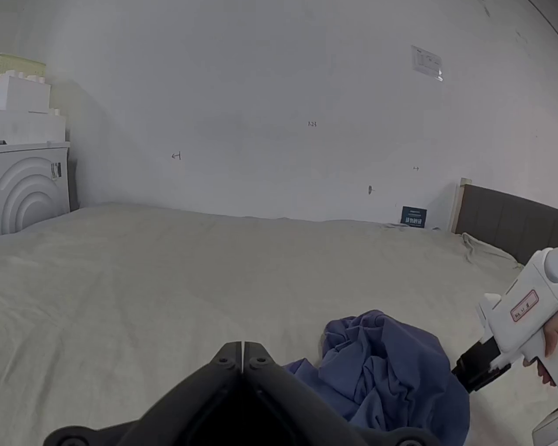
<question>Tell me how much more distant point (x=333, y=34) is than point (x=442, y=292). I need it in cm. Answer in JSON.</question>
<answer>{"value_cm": 47.8}</answer>
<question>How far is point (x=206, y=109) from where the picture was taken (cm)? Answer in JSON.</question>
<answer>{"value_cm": 107.0}</answer>
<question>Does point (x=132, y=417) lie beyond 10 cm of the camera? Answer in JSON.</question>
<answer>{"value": true}</answer>
